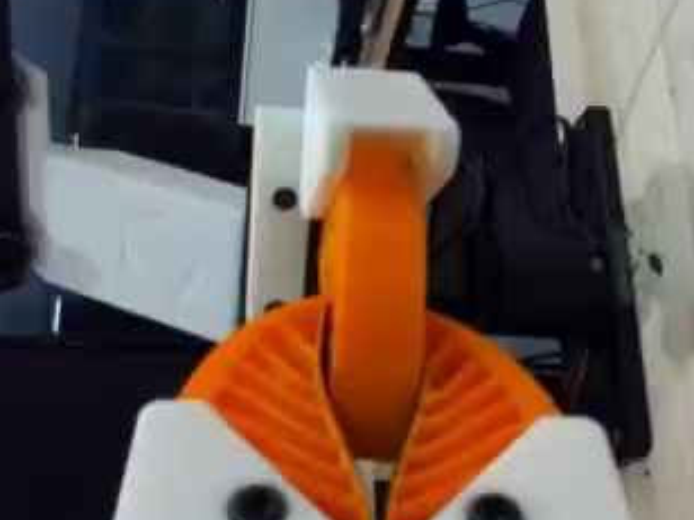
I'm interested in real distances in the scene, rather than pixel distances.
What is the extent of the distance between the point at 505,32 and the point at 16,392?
1.42 metres

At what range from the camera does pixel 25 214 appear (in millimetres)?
311

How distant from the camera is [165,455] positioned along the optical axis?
0.15 m

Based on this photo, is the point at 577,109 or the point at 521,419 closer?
the point at 521,419

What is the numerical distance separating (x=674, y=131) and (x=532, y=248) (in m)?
0.09

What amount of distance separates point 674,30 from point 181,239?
26.4 centimetres

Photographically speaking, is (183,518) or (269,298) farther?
(269,298)

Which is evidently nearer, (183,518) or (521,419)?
(183,518)

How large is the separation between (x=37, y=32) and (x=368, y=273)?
3.02 meters

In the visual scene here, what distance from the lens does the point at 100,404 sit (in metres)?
1.57

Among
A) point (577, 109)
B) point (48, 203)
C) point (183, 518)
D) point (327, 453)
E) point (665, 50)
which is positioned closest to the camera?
point (183, 518)

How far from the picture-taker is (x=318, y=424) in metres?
0.16

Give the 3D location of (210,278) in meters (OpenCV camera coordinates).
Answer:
(-0.048, 0.006, 0.292)

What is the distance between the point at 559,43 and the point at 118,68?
8.503 ft

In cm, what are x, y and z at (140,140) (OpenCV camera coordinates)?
(-8.4, -4.9, 34.1)

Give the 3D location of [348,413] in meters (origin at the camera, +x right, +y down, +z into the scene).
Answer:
(0.000, 0.032, 0.169)

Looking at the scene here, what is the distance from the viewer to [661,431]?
0.38 metres

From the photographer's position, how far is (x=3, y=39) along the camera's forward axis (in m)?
0.30

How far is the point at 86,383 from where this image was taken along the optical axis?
1.58 metres

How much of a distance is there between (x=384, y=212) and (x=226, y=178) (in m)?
0.17

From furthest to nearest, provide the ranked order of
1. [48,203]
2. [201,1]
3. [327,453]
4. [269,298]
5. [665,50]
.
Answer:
1. [201,1]
2. [665,50]
3. [48,203]
4. [269,298]
5. [327,453]

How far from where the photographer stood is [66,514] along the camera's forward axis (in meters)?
1.52

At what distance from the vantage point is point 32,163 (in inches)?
12.04
